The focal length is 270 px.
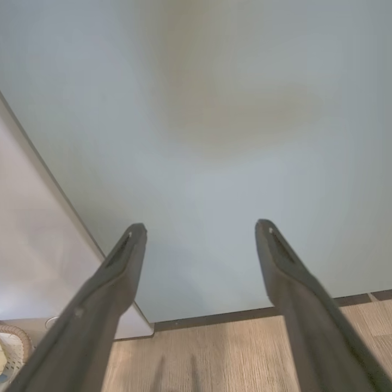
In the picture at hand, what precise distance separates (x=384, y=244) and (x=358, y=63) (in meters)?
0.256

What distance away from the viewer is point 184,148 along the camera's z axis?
23.3cm

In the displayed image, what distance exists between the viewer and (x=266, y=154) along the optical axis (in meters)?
0.242

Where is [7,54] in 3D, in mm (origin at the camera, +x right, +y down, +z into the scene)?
(-129, -97, 179)

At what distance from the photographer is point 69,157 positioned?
0.769ft

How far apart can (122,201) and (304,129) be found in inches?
7.29

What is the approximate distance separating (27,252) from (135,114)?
226 mm

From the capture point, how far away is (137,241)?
9.5cm

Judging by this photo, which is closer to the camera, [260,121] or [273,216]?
[260,121]

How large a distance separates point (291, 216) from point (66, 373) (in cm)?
27.7

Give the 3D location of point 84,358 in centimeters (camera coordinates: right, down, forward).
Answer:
(-2.6, 3.8, 6.1)

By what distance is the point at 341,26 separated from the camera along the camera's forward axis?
6.93 inches

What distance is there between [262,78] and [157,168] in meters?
0.116

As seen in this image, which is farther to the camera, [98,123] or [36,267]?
[36,267]

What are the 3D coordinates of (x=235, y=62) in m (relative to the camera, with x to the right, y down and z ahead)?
(0.029, -0.096, 0.189)

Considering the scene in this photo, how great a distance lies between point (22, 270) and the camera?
33.9 centimetres

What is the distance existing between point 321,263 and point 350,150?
18.1cm

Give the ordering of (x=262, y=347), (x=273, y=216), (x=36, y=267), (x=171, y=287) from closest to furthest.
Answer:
(x=273, y=216) → (x=36, y=267) → (x=171, y=287) → (x=262, y=347)

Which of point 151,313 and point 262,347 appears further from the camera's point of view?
point 262,347

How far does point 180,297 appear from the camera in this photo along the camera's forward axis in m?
0.398

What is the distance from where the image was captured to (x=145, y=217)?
0.939ft

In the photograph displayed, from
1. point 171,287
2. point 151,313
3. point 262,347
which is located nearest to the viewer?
point 171,287

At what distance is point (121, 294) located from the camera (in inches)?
3.18
